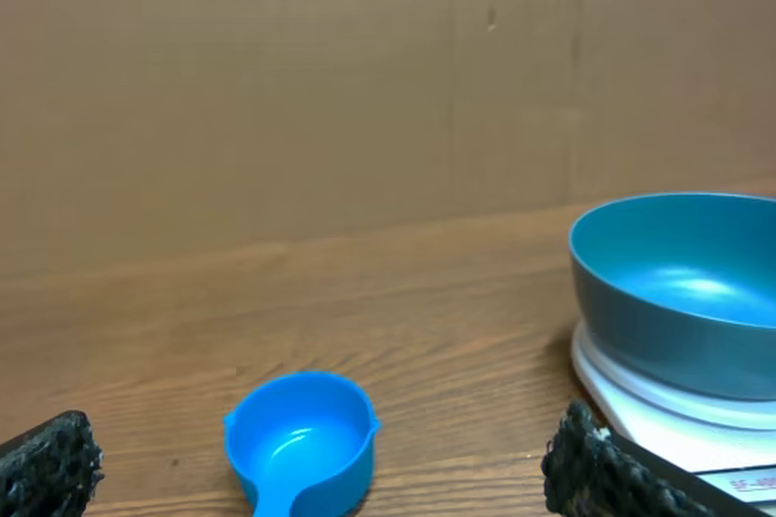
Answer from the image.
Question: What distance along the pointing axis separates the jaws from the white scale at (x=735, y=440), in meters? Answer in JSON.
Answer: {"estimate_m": 0.120}

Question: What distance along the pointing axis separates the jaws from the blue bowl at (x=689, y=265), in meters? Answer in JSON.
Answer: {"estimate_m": 0.251}

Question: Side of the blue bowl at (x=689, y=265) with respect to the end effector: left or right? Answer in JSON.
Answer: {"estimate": "right"}

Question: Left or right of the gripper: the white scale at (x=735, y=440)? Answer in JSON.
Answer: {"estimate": "right"}

